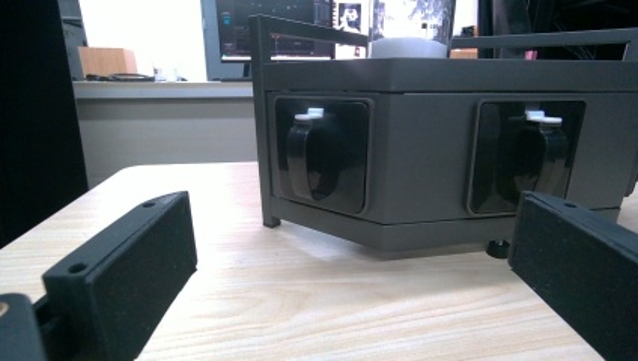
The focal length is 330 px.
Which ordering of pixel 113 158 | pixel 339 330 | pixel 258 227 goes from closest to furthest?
1. pixel 339 330
2. pixel 258 227
3. pixel 113 158

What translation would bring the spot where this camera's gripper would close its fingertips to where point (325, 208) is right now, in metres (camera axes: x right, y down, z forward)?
(-0.006, 0.008, 0.079)

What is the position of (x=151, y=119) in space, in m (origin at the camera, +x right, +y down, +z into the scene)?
(-0.756, -0.278, 1.466)

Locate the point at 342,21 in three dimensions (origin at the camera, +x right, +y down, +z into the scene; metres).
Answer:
(0.128, -0.884, 1.805)

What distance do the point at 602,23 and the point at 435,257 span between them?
1.62 meters

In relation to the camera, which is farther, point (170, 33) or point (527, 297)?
point (170, 33)

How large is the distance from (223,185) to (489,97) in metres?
0.26

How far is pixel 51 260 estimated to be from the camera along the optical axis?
0.617ft

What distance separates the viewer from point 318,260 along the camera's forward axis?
0.20 meters

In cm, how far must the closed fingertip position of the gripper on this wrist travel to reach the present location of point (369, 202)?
6.2

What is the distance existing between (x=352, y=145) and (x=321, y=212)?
4.9 cm

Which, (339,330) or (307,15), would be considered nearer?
(339,330)

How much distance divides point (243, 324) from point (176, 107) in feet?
5.05

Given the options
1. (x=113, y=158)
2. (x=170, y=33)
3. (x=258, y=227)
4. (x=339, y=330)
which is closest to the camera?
(x=339, y=330)

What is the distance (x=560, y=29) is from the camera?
1356 mm

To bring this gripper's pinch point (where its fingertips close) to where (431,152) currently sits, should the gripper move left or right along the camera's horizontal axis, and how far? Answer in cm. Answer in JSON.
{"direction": "right", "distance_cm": 4.7}

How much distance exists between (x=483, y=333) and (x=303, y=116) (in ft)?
0.42

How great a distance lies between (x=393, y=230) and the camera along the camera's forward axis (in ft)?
0.57

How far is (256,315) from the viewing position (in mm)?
145

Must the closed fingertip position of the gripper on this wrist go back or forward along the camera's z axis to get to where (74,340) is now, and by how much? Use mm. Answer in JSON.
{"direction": "back", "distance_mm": 58}

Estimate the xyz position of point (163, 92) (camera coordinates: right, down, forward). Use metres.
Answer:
(-0.690, -0.393, 1.441)

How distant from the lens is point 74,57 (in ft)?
10.38

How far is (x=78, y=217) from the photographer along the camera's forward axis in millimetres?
252

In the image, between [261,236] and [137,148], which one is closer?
[261,236]

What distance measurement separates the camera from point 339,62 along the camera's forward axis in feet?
0.57

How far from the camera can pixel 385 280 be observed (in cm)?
17.5

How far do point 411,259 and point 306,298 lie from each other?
74mm
